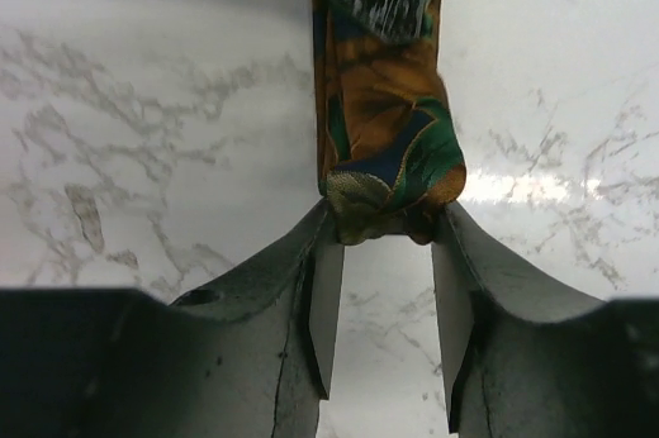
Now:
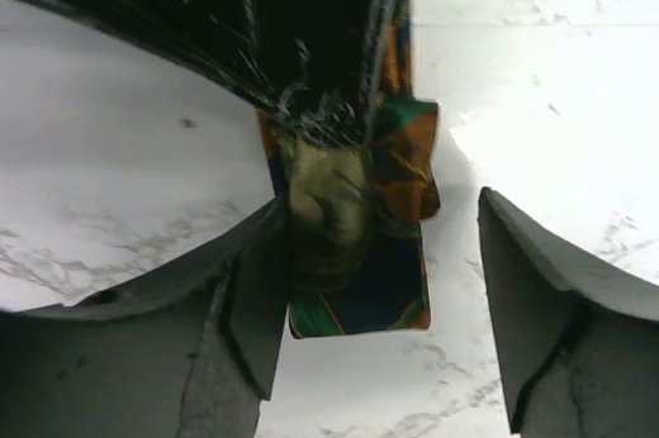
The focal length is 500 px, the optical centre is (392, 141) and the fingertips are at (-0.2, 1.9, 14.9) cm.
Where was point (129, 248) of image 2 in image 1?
[198, 92]
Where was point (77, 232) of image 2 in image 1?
[157, 73]
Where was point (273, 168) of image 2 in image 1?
[315, 31]
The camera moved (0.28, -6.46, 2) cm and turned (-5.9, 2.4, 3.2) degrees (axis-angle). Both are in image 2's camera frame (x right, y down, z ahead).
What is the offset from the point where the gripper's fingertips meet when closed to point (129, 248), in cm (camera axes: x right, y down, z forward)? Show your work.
Same point in image 1: (198, 92)
Lens distortion: small
With the camera's turn undone = (198, 92) rotated by (5.9, -2.4, -3.2) degrees = (166, 50)
Shift in y = 50 - 248 = -198 px
Pixels from centre = 50 - 141 = -91 px
Depth = (focal length × move down - pixels from centre × move ahead) / shift = (500 × (-6.46) - (-91) × 2) / (-198) = (-3230 - (-182)) / (-198) = -3048 / (-198) = 15.4 cm
Right of the camera = (x - centre x) × depth / focal length = (129 - 392) × 15.4 / 500 = -8.1 cm
Down from the camera = (y - centre y) × depth / focal length = (248 - 141) × 15.4 / 500 = 3.3 cm
From the fingertips = (right, down, depth) - fingertips = (-8.1, 3.3, 15.4) - (-0.2, 1.9, 14.9) = (-7.9, 1.4, 0.5) cm
Between the fingers? no
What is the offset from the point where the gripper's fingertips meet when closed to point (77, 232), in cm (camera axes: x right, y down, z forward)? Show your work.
Same point in image 1: (157, 73)
Lens distortion: small
With the camera's turn undone = (157, 73) rotated by (5.9, -2.4, -3.2) degrees = (121, 32)
Shift in y = 32 - 232 = -200 px
Pixels from centre = 32 - 141 = -109 px
Depth = (focal length × move down - pixels from centre × move ahead) / shift = (500 × (-6.46) - (-109) × 2) / (-200) = (-3230 - (-218)) / (-200) = -3012 / (-200) = 15.1 cm
Right of the camera = (x - centre x) × depth / focal length = (77 - 392) × 15.1 / 500 = -9.5 cm
Down from the camera = (y - centre y) × depth / focal length = (232 - 141) × 15.1 / 500 = 2.7 cm
From the fingertips = (right, down, depth) - fingertips = (-9.5, 2.7, 15.1) - (-0.2, 1.9, 14.9) = (-9.3, 0.8, 0.2) cm
Between the fingers? no
